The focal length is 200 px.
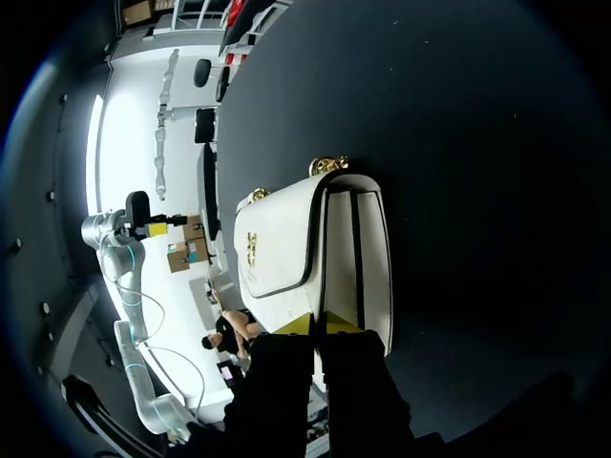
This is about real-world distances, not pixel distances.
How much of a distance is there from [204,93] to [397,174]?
338.2 cm

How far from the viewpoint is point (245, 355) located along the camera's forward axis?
6.951 feet

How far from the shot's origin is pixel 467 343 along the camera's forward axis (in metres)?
0.087

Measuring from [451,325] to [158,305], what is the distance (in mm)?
3471

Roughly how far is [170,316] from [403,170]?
3.561m

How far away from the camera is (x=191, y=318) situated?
2.659m

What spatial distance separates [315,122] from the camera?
0.171 metres

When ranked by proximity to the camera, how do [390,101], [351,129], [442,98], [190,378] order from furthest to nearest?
[190,378] → [351,129] → [390,101] → [442,98]

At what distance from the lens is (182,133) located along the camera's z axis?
6.895 feet

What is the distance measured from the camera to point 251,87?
11.70 inches

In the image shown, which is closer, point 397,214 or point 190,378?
point 397,214

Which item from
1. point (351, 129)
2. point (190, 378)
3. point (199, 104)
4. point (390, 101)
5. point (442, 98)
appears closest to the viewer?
point (442, 98)

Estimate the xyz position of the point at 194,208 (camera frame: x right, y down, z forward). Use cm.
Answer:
(-169.4, -39.6, 241.0)

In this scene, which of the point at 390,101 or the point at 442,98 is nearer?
the point at 442,98

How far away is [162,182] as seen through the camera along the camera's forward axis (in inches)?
60.35

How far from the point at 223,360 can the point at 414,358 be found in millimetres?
4285

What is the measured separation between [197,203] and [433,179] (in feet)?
9.629

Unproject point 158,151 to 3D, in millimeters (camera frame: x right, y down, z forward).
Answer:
(-1579, -854, 1410)

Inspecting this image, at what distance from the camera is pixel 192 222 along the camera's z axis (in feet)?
7.525

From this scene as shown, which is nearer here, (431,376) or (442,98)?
(442,98)

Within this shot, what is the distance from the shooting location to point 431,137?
0.091 meters

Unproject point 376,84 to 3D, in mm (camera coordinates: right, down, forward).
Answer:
(42, -108, 109)

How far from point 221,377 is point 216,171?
410.3 centimetres
